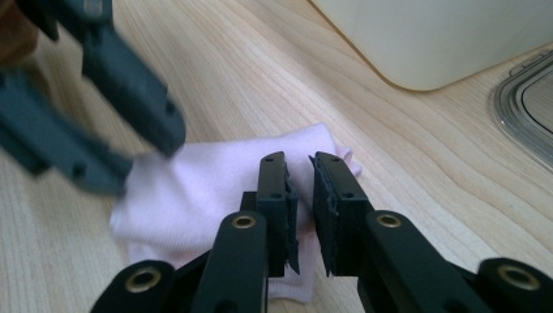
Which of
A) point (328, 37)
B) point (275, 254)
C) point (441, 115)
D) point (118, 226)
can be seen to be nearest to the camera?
point (275, 254)

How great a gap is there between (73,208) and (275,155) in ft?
0.33

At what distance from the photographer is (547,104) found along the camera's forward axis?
0.512 feet

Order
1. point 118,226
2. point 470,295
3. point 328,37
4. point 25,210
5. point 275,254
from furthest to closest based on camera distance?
point 328,37 → point 25,210 → point 118,226 → point 275,254 → point 470,295

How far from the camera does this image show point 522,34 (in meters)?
0.15

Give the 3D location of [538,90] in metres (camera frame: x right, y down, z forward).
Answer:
(0.150, -0.038, 0.161)

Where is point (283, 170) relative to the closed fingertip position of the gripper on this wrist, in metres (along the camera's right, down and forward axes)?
(-0.007, -0.003, -0.031)

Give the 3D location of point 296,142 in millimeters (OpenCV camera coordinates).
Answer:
(8, -5, 105)

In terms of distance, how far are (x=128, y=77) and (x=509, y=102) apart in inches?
7.57

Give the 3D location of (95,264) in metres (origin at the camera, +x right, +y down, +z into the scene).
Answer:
(-0.073, 0.044, 0.115)

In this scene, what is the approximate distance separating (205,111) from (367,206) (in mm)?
116

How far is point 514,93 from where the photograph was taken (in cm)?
16.2

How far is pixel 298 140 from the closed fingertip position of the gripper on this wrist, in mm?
14

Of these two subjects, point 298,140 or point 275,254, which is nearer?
point 275,254

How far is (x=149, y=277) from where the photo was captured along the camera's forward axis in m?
0.05

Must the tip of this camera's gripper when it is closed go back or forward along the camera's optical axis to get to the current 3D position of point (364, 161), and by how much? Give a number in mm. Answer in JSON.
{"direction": "forward", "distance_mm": 30}

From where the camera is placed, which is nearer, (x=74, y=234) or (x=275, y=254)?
(x=275, y=254)

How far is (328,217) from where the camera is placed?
2.80 inches

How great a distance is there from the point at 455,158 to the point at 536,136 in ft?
0.15

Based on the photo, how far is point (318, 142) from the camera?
4.13 inches

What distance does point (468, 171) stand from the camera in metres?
0.14

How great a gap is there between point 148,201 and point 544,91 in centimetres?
21.3

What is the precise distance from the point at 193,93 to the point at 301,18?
99mm

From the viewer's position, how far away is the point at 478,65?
16.1 cm

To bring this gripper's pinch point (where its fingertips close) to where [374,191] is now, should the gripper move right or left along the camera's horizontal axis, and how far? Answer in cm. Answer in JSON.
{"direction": "right", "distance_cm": 3.8}

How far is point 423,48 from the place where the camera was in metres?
0.14
